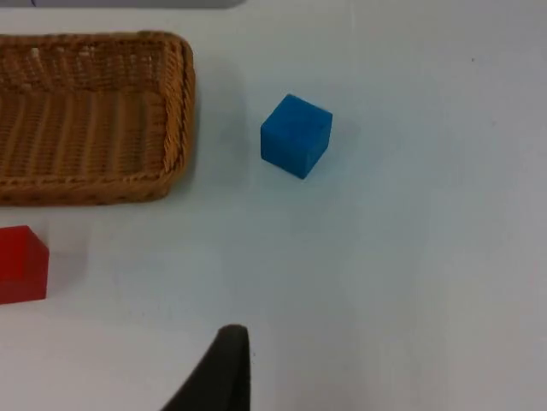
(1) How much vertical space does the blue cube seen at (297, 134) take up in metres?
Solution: about 0.050 meters
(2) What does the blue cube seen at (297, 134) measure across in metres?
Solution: about 0.065 meters
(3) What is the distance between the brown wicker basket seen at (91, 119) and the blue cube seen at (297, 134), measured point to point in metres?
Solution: about 0.215 meters
